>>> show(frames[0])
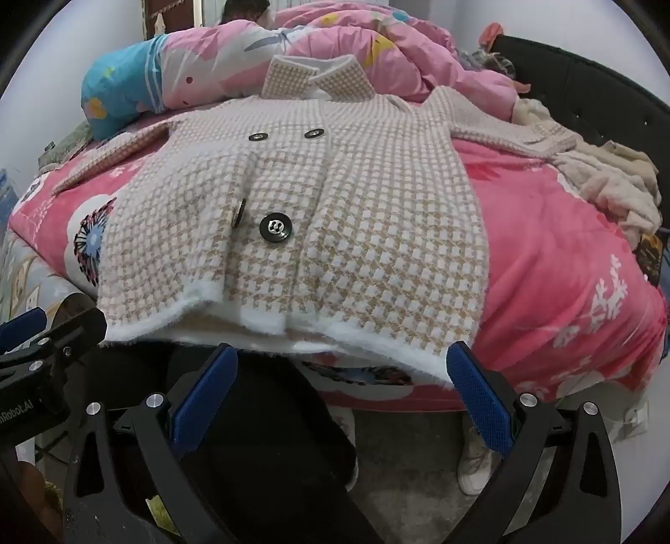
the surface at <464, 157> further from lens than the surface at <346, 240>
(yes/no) yes
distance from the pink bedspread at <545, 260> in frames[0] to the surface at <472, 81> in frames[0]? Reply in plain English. Close to 0.517 meters.
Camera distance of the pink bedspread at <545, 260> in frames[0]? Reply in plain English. Approximately 0.203 meters.
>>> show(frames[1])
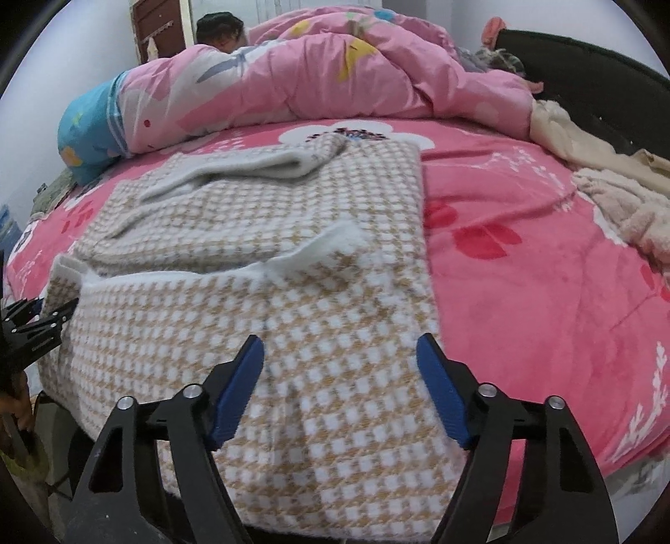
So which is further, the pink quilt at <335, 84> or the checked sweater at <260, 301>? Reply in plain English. Farther: the pink quilt
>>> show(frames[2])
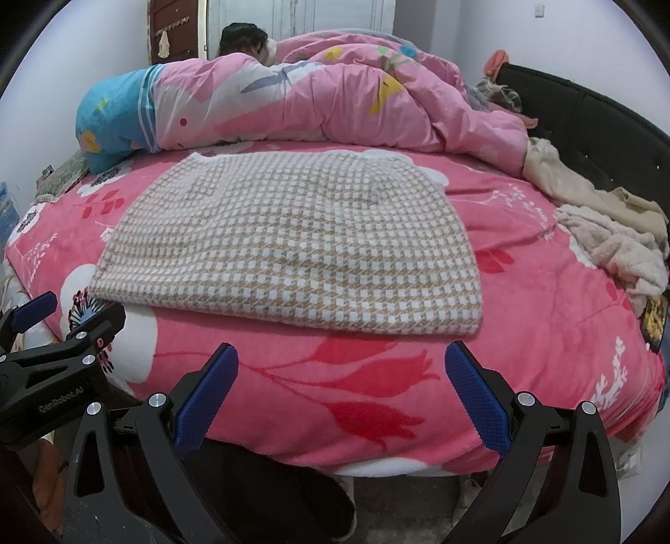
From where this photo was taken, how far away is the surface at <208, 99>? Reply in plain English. It's roughly 0.414 meters from the lens.
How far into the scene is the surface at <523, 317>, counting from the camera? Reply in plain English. The surface at <523, 317> sits about 0.231 meters away.
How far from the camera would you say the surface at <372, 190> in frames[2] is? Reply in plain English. Around 0.303 meters.
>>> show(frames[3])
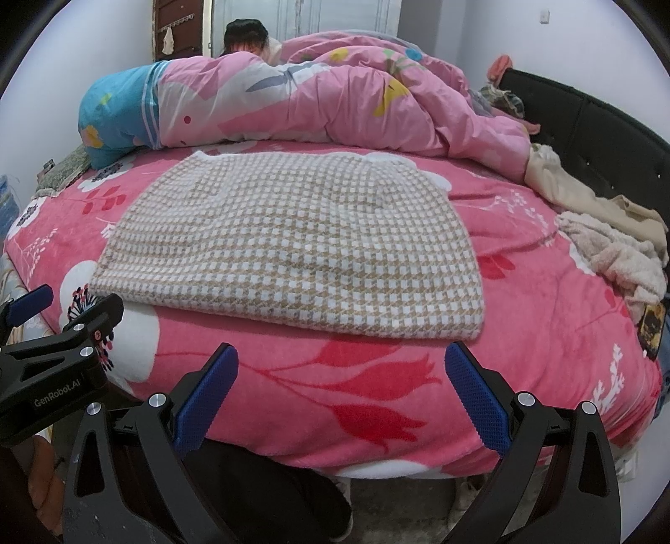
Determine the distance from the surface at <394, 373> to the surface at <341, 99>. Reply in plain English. Just about 0.530 meters.
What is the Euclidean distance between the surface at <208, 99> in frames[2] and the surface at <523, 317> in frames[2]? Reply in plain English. Around 0.687 meters, point to point.
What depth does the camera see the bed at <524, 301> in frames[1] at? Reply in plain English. 0.158 meters from the camera.
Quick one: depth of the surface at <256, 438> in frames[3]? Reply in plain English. 0.186 meters.
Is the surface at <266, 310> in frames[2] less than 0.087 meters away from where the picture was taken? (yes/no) no
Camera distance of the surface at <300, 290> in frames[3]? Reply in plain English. I'd say 0.221 meters.
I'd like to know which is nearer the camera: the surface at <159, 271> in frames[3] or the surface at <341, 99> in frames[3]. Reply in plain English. The surface at <159, 271> in frames[3] is closest.
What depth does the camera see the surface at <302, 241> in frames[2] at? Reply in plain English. About 0.244 meters from the camera.
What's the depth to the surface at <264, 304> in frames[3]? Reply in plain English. I'd estimate 0.212 meters.
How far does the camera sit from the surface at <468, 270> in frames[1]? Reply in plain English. 0.184 meters.
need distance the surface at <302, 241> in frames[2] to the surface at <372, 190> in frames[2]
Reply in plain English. I'd say 0.120 meters.
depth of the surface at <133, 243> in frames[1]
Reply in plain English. I'd estimate 0.177 meters.
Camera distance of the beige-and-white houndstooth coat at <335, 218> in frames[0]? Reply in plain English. Somewhere near 0.208 meters.
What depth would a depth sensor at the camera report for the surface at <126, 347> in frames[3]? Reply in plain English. About 0.195 meters from the camera.
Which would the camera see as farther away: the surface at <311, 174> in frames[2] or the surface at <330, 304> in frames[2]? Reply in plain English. Probably the surface at <311, 174> in frames[2].
